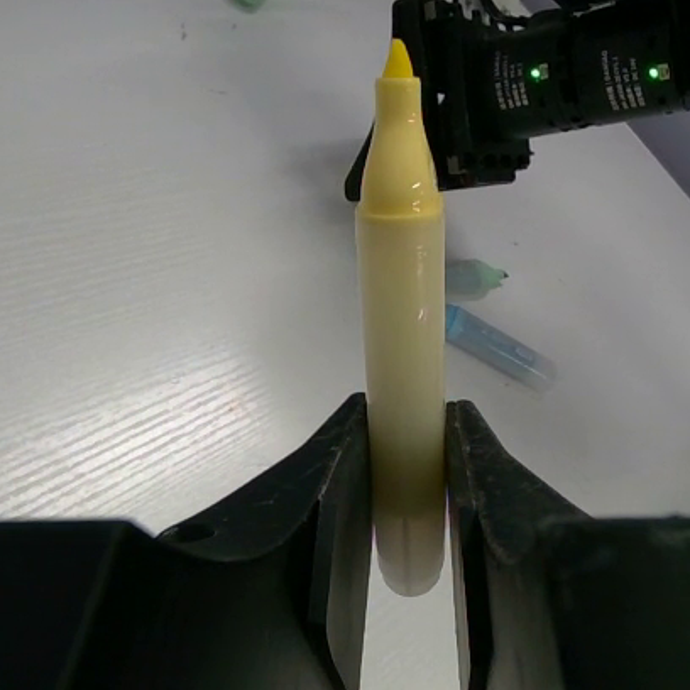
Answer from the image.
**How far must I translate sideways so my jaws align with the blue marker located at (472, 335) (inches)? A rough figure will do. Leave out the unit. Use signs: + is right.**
+1

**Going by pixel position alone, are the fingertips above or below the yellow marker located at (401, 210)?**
below

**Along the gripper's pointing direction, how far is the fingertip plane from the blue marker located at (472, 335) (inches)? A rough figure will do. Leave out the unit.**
7

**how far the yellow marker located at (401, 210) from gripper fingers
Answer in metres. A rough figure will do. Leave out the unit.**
0.06

